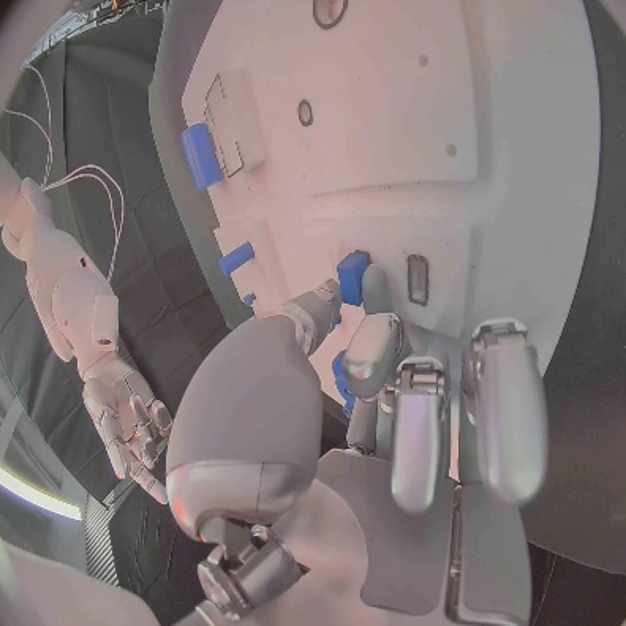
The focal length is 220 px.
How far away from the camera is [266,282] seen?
24.6 centimetres

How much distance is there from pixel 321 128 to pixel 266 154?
71mm

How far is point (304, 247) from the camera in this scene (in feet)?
0.58

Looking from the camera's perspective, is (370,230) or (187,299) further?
(187,299)

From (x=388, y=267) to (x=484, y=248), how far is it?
5.4cm

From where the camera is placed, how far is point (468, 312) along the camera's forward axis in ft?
0.31

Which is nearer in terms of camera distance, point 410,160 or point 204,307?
point 410,160

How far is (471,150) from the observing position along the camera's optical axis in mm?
58

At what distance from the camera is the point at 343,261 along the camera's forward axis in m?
0.12

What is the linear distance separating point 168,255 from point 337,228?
3.668 ft

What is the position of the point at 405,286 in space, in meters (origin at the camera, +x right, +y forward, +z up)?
(0.052, 0.113, 0.013)

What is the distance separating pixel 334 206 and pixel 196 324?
4.132 feet

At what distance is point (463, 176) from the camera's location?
0.07 meters

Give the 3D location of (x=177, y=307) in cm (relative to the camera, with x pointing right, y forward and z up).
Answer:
(-74.3, 105.2, 3.3)

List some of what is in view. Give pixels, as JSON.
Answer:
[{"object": "board", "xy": [463, 92]}]

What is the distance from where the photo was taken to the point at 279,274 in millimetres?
231

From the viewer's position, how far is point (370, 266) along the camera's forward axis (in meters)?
0.12
